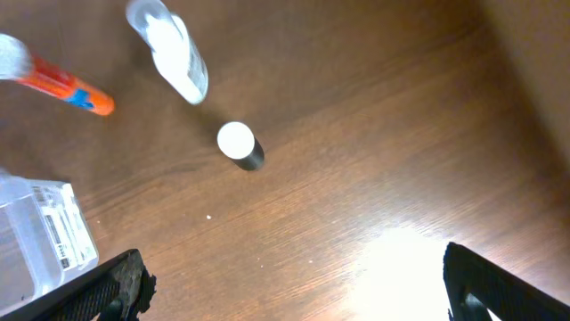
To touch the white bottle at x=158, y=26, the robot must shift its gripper 101 millimetres to the left, 73 millimetres up and 184 millimetres forward.
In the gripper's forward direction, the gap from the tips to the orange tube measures 184 millimetres.
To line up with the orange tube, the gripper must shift left.
